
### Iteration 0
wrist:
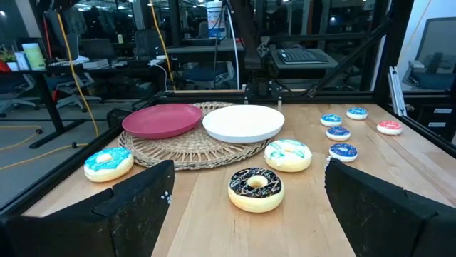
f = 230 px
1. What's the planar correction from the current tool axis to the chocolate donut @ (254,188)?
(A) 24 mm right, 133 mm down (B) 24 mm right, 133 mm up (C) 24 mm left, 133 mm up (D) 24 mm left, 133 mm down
A
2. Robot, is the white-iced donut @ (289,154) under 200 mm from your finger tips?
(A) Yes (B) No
B

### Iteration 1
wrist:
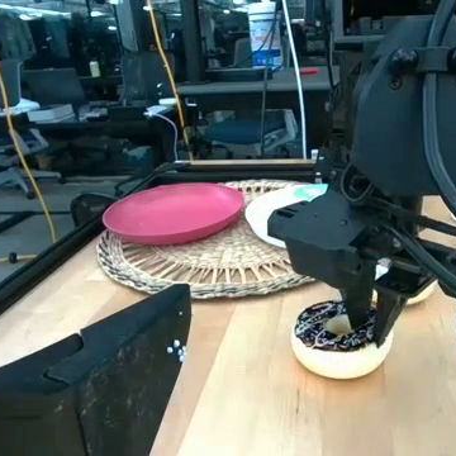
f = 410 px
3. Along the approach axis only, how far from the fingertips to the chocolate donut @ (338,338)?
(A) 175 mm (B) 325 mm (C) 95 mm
A

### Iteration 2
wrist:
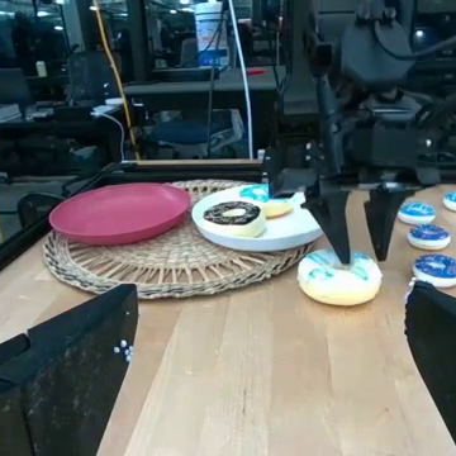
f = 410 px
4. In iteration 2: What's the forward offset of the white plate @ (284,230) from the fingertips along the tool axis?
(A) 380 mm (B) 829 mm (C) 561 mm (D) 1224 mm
A
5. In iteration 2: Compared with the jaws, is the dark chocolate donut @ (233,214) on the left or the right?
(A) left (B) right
A
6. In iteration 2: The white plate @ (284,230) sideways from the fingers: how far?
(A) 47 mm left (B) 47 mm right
B
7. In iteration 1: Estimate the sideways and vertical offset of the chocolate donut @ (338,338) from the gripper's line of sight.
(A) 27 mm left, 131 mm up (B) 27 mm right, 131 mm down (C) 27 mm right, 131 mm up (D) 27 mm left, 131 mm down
B
